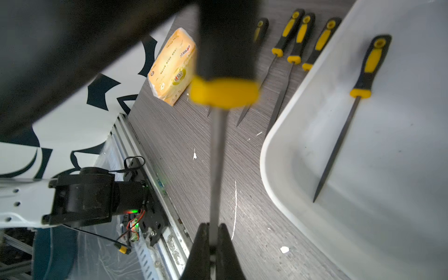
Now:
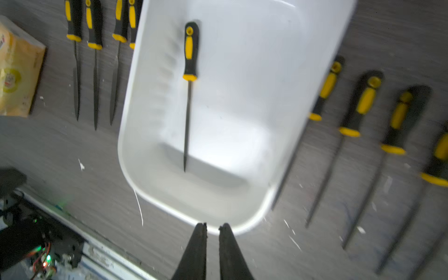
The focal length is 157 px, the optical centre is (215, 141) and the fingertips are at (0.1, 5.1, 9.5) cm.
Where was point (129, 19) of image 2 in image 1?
[296, 36]
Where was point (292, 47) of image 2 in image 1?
out of view
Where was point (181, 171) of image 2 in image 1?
[308, 199]
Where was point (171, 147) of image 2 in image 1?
[302, 163]
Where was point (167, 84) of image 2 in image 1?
[325, 98]
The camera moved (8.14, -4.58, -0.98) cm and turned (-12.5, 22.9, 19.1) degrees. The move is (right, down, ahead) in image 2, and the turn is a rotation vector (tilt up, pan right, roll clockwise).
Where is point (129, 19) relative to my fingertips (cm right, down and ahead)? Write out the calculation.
In image 1: (296, 36)
Lens distortion: small
Without the rotation = (296, 36) rotated by (12.5, -22.9, -19.1) degrees = (189, -25)
Shift in x = 189 - 129 = 60 px
Pixels from centre = 189 - 215 = -26 px
Depth = (focal length × move right - pixels from centre × move ahead) / shift = (157 × 8.14 - (-26) × (-0.98)) / 60 = (1277.98 - 25.48) / 60 = 1252.5 / 60 = 20.9 cm
Right of the camera ≈ -11.5 cm
Down from the camera ≈ -15.1 cm
From the fingertips = (right, down, depth) - fingertips = (-11.5, -15.1, 20.9) - (0.1, 5.1, 9.5) = (-11.6, -20.2, 11.4) cm
Would the fingertips close on that exact spot? no
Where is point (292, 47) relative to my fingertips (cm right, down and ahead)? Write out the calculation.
In image 1: out of view, so can't triangulate
Depth by eye ≈ 16.6 cm
Right of the camera ≈ 8.1 cm
Down from the camera ≈ -9.3 cm
From the fingertips = (right, down, depth) - fingertips = (8.1, -9.3, 16.6) - (0.1, 5.1, 9.5) = (8.0, -14.4, 7.1) cm
Would the fingertips close on that exact spot? no
